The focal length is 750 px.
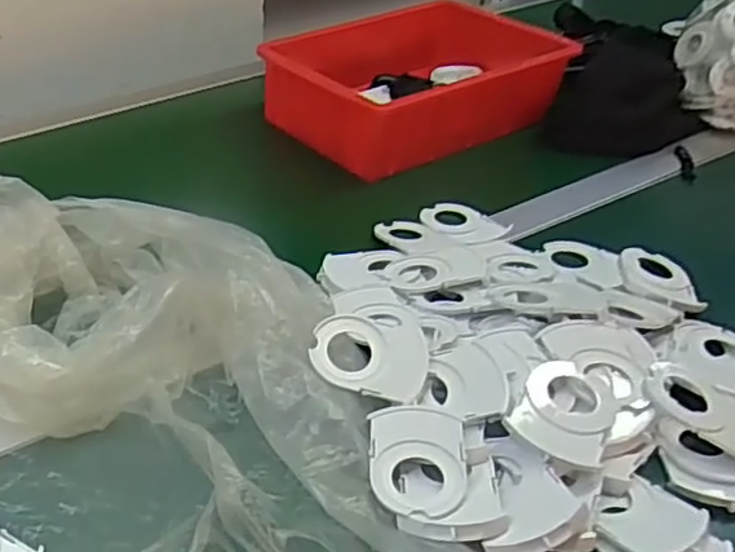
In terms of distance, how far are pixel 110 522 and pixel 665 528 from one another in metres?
0.313

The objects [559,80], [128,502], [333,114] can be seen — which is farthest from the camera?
[559,80]

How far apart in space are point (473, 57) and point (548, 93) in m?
0.108

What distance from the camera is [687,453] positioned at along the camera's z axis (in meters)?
0.514

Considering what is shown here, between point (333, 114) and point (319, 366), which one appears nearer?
point (319, 366)

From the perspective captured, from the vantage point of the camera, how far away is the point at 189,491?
17.16 inches

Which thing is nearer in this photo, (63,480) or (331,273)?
(63,480)

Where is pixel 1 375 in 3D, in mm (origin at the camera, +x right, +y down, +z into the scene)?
(-219, 59, 411)

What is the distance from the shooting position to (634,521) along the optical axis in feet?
1.513

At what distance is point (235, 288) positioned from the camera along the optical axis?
0.497m

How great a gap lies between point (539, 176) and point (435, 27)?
25.9 centimetres

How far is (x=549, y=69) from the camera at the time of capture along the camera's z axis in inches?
34.03

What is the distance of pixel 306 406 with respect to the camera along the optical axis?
46.4 cm

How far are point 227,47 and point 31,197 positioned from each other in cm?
85.5

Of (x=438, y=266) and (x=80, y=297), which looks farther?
(x=438, y=266)

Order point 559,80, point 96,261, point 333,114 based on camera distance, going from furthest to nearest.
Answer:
point 559,80 → point 333,114 → point 96,261

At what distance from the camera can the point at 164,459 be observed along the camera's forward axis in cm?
45.1

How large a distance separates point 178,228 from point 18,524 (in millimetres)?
232

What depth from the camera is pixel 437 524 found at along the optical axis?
1.405 ft

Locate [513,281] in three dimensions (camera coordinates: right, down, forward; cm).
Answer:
(10.2, 0.6, 60.6)

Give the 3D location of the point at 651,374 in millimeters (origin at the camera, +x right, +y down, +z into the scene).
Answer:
(176, 66, 538)

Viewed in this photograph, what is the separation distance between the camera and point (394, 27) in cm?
93.7

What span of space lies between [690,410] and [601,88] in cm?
43.1
